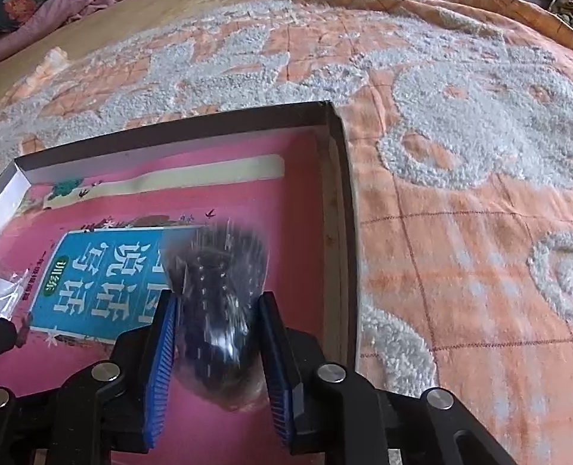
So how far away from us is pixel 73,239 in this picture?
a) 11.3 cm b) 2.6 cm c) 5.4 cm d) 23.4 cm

d

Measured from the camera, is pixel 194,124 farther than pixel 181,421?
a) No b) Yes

b

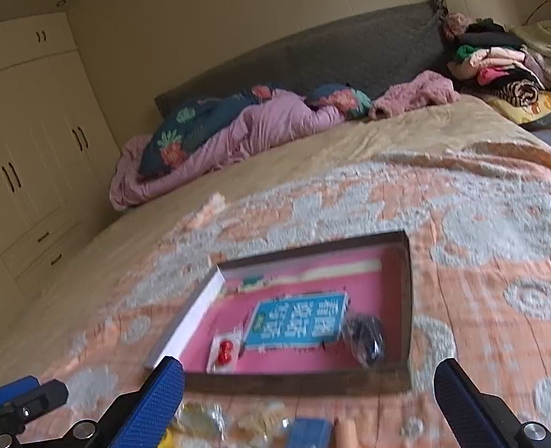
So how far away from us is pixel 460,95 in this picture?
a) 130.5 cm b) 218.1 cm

a

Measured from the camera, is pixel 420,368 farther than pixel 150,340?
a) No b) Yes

a

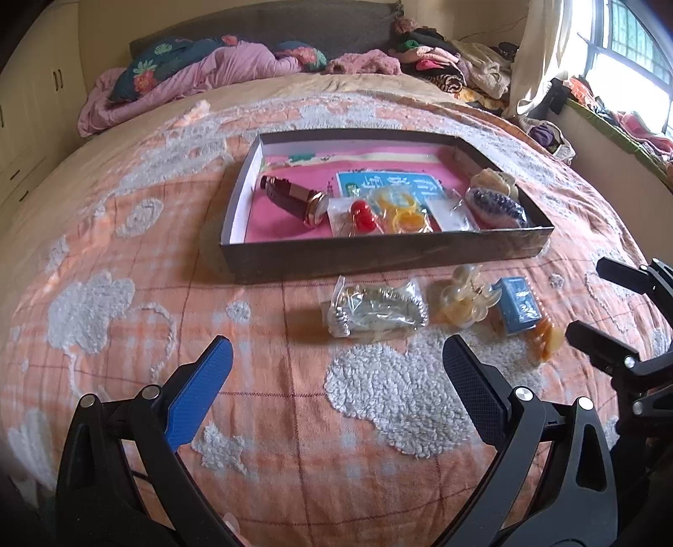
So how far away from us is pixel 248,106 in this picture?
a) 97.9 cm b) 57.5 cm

b

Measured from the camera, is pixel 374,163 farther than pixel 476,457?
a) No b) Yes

b

